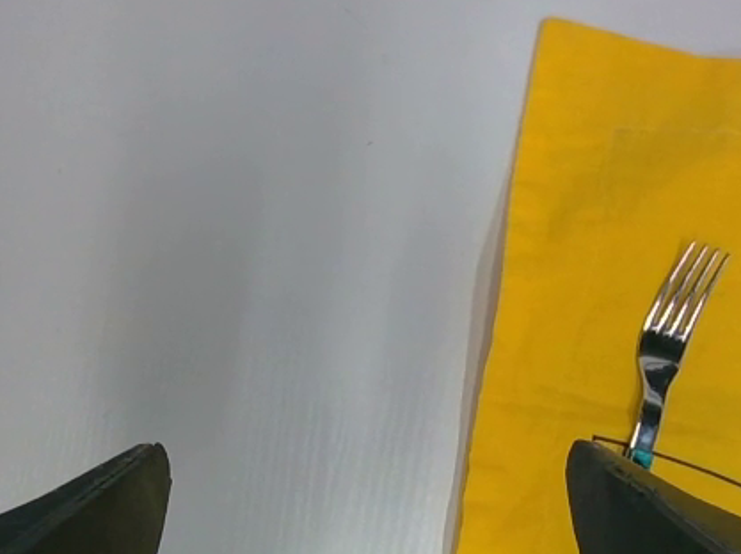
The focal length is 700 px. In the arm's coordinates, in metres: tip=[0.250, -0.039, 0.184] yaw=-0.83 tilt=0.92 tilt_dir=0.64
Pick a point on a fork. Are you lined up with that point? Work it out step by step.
Fork: at (669, 325)
Going straight down, the gripper lands at: (319, 428)
Offset right in the image ≈ 0.166 m
Offset up in the image ≈ 0.048 m
Image right, in the arm's axes = (cos(yaw), sin(yaw)) = (cos(-0.83), sin(-0.83)) = (0.675, -0.738)
Image up, in the arm's axes = (-sin(yaw), cos(yaw)) = (0.738, 0.675)
Move = offset right * image right + offset up * image up = 0.166 * (0.675, -0.738) + 0.048 * (0.738, 0.675) = (0.147, -0.090) m
New position = tip + move = (0.250, -0.039) + (0.147, -0.090) = (0.397, -0.129) m
Distance to move = sqrt(0.147^2 + (-0.090)^2) = 0.172 m
Lined up (within 0.02 m)? 0.172 >= 0.02, so no
